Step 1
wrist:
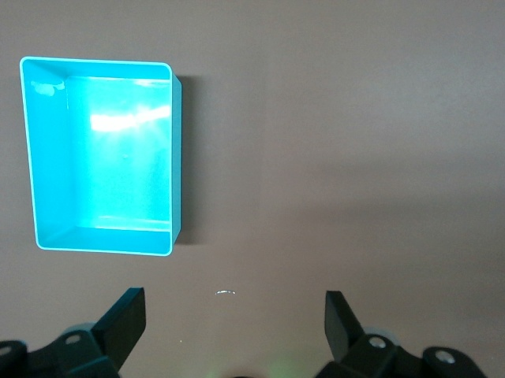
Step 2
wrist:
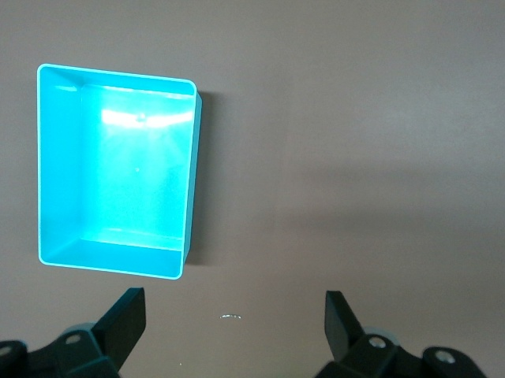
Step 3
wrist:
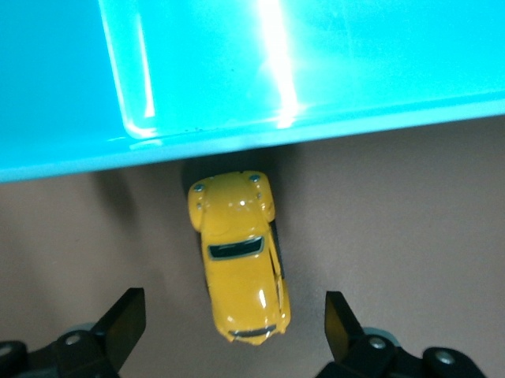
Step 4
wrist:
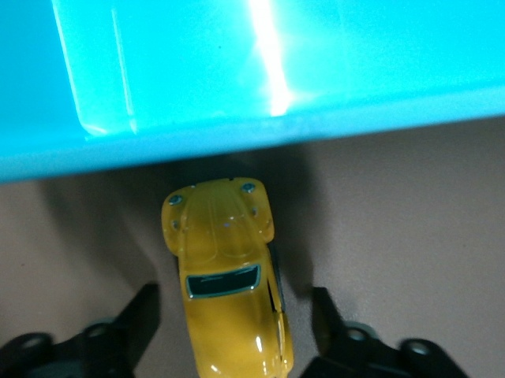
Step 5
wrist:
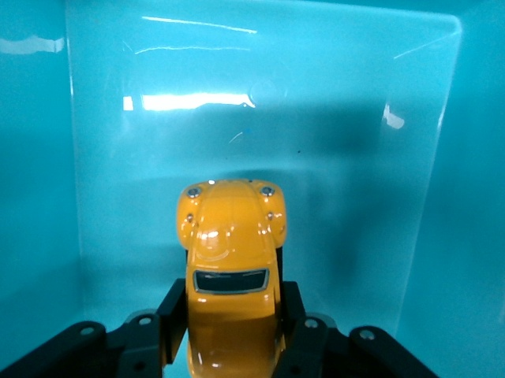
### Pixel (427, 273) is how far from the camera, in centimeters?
19.2 cm

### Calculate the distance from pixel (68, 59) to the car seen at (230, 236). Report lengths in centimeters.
14.1 cm

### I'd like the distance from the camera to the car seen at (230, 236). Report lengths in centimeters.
12.7 cm

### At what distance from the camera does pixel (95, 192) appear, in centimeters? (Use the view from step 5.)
19.0 cm

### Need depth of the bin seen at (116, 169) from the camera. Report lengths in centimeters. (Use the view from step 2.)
57.9 cm

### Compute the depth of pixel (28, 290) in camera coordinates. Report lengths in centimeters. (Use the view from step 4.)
15.1 cm

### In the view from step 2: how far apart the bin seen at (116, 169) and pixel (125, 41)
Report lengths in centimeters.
23.2 cm

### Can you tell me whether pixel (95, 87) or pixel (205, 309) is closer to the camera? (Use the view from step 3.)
pixel (95, 87)

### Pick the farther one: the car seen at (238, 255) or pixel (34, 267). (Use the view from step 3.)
pixel (34, 267)

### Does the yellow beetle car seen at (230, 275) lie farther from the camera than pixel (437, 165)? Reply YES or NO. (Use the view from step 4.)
NO

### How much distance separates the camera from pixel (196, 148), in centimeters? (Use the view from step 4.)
13.9 cm

